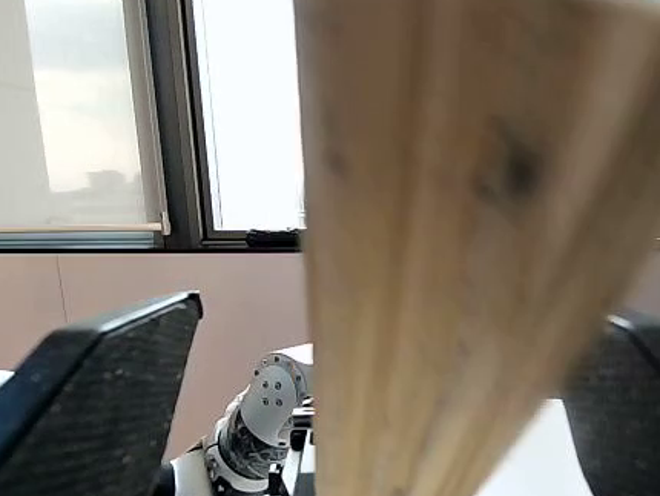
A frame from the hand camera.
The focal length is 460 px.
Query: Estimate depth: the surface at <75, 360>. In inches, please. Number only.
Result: 2.6
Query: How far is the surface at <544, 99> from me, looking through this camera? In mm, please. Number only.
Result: 61
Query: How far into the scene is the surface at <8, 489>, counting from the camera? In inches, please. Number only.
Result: 2.1
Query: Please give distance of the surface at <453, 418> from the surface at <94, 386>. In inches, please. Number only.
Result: 2.3
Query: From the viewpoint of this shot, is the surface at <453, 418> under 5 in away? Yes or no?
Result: yes
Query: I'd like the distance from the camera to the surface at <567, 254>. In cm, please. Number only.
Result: 6.5
